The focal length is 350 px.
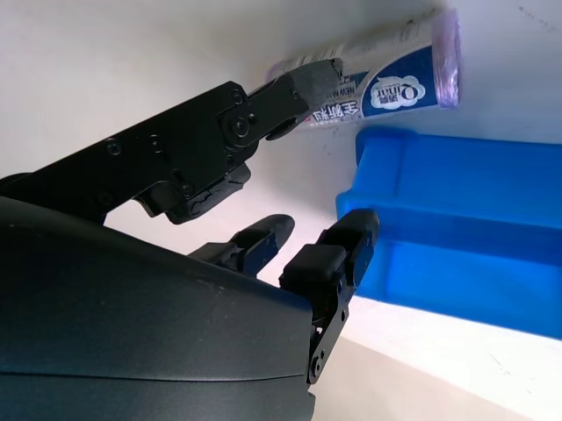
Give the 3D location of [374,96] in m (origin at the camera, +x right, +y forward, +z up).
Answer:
(0.048, 0.191, 0.064)

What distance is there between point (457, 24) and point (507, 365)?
0.481m

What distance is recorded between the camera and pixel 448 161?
23.5 centimetres

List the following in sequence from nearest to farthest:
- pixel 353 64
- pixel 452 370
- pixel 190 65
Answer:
pixel 353 64 → pixel 190 65 → pixel 452 370

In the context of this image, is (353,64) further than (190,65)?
No

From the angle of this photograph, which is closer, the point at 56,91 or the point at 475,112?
the point at 475,112

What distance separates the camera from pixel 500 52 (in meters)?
0.201

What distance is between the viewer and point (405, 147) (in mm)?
250

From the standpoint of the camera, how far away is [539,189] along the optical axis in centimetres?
20.7

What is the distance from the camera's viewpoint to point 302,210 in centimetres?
37.0

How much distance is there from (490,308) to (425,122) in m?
0.174

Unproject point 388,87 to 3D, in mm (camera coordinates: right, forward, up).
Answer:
(54, 185, 67)

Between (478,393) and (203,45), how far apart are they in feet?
2.181

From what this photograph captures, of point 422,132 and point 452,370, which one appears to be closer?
point 422,132

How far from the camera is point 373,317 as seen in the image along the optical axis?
494 mm

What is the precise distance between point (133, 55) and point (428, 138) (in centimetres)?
25.0

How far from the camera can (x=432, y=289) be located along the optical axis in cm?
32.0

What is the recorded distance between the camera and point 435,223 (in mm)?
325

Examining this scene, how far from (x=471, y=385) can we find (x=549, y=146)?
487mm

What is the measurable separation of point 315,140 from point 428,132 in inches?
3.56

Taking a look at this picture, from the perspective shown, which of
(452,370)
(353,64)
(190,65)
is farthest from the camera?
(452,370)

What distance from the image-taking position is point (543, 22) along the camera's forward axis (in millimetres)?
185

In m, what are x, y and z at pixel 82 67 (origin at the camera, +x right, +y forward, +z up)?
(-0.192, 0.320, 0.135)
